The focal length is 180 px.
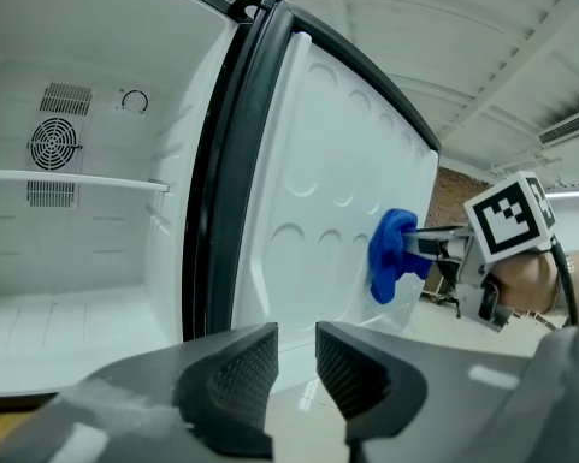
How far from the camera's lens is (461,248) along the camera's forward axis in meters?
0.155

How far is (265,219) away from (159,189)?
0.130m

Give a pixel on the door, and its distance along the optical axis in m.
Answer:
[322, 183], 0.194 m

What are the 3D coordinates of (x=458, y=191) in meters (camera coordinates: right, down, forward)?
(3.398, -0.804, 2.837)

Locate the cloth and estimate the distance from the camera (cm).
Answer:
(391, 255), 24.6 cm

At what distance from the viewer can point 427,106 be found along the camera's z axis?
1938 mm

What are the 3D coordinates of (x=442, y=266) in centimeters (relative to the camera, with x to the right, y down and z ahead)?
(19.4, 4.5, 18.9)

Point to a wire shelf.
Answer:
(31, 176)

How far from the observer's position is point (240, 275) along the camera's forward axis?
0.532 feet

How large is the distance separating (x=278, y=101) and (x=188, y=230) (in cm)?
14.7

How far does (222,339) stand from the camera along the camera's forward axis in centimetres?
8.1

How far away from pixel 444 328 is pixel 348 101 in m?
3.054

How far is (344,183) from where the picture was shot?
210mm

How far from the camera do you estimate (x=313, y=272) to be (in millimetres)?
221

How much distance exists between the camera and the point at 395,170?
0.254 m

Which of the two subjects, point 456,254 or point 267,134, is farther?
point 456,254

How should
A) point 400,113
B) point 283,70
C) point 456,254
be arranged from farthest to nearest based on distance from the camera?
1. point 400,113
2. point 456,254
3. point 283,70

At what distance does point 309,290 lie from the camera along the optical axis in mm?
226

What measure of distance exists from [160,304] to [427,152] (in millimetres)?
537
